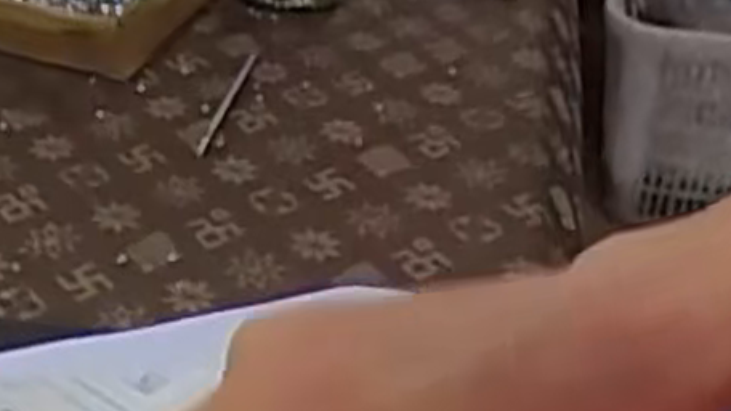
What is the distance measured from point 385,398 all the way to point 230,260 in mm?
308

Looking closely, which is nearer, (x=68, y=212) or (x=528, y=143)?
(x=68, y=212)

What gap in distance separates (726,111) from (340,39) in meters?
1.068

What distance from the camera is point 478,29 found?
0.721 m

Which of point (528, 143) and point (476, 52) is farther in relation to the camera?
point (476, 52)

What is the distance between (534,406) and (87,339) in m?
0.271

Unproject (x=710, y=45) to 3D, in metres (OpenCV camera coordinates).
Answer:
(0.422, -0.196, 1.543)

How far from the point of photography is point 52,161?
589 mm

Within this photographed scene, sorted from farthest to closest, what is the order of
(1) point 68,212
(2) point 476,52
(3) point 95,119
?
(2) point 476,52 → (3) point 95,119 → (1) point 68,212

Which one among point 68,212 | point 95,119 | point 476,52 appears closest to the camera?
point 68,212

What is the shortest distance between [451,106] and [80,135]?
189mm

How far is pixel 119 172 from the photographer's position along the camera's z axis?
57.9cm

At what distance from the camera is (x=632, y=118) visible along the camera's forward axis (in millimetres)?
1758

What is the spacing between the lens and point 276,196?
1.887ft

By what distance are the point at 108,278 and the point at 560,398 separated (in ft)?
1.041

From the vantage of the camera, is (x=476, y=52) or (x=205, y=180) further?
(x=476, y=52)

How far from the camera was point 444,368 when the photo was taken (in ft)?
0.781

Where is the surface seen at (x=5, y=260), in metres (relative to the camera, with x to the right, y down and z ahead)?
(-0.154, 0.024, 0.525)

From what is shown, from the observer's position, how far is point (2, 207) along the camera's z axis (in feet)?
1.825

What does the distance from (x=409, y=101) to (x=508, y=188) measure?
0.272 ft

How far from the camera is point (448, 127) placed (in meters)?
0.625

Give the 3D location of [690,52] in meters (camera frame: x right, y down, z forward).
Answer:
(0.407, -0.193, 1.583)

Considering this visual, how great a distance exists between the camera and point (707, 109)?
1.706 m
